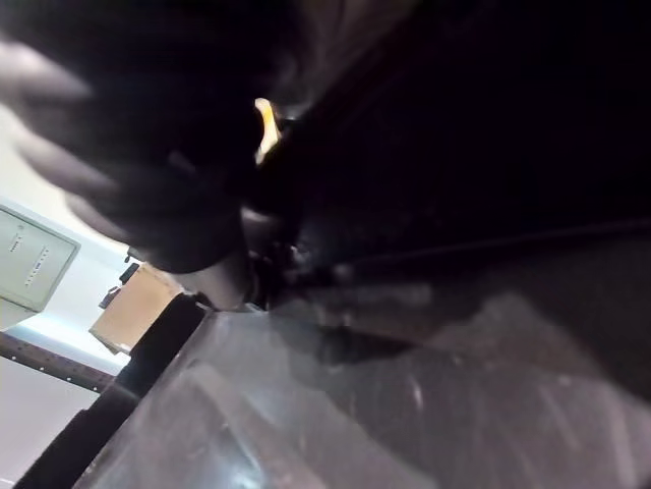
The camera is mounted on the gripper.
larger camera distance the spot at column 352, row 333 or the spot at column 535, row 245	The spot at column 352, row 333
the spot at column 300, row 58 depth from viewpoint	6.3 cm
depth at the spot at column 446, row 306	7.8 cm
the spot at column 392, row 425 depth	7.2 cm
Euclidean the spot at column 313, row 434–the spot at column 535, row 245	7.0 cm
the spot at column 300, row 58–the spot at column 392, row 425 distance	7.9 cm
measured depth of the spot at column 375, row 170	9.0 cm
